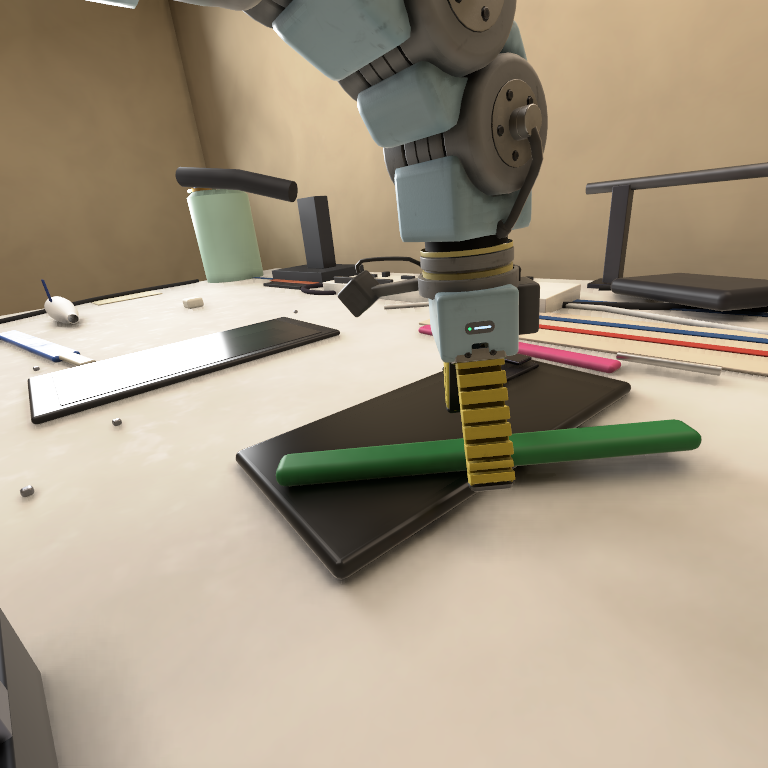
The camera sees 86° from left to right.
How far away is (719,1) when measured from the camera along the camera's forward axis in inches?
35.26

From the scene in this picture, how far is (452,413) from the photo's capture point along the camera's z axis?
438 mm

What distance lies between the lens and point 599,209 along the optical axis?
118.9 cm

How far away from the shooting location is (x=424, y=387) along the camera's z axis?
1.669 ft

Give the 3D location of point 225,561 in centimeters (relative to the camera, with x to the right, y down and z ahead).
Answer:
(-11.2, 12.6, 29.2)

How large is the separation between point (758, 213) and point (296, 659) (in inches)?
51.27

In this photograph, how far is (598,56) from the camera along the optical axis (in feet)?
3.528

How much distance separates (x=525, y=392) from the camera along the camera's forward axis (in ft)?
1.540

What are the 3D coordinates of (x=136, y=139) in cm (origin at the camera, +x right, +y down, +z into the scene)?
(-147.7, -145.9, 245.1)

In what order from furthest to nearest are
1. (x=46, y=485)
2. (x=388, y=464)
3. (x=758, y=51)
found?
(x=758, y=51), (x=46, y=485), (x=388, y=464)

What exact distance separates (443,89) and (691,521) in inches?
12.43

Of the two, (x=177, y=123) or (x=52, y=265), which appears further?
(x=177, y=123)

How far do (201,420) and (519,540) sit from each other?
1.314ft

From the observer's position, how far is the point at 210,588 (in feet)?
0.888

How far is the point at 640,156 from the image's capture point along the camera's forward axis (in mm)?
1082

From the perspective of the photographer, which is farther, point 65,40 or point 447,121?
point 65,40

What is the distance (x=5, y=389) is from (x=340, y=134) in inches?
63.93

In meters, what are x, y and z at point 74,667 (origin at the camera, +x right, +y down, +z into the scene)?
(-0.172, 0.158, 0.229)

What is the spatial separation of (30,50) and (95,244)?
93.1 centimetres

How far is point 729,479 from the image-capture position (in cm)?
32.4

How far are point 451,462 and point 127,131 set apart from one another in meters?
3.027

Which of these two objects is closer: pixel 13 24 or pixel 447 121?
pixel 447 121

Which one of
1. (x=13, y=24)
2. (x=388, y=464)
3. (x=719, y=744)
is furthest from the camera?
(x=13, y=24)
